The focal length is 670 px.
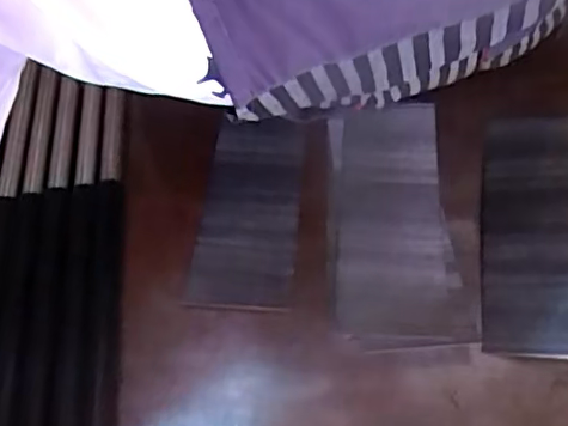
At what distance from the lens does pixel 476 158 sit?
55.4 centimetres

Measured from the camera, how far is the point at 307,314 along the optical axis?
0.483 metres

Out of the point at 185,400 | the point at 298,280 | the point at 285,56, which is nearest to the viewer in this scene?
the point at 285,56

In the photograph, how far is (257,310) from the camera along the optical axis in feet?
1.599

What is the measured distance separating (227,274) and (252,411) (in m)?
0.106

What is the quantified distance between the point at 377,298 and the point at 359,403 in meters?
0.077

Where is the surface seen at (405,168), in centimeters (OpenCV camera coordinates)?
(9.8, -3.6, 54.4)

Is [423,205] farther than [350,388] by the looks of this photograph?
Yes

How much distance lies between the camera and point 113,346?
466mm

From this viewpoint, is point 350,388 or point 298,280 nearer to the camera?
point 350,388

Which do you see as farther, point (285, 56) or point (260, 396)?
point (260, 396)

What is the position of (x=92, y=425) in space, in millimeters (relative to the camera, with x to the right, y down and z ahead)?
(-124, 137, 427)

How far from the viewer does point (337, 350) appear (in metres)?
0.467

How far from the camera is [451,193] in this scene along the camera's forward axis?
0.527 meters

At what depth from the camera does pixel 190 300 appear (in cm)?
49.2

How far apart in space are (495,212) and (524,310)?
8.8 cm

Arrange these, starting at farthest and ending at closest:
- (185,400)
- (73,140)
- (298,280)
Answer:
(73,140) → (298,280) → (185,400)

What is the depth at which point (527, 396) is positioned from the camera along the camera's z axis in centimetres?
44.6

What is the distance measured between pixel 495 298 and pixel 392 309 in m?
0.074

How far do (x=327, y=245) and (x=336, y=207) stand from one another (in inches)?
1.40

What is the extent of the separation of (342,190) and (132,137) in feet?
0.629

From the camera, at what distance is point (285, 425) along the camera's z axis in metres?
0.441

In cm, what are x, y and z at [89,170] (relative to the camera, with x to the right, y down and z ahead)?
(-16.0, -3.5, 54.2)
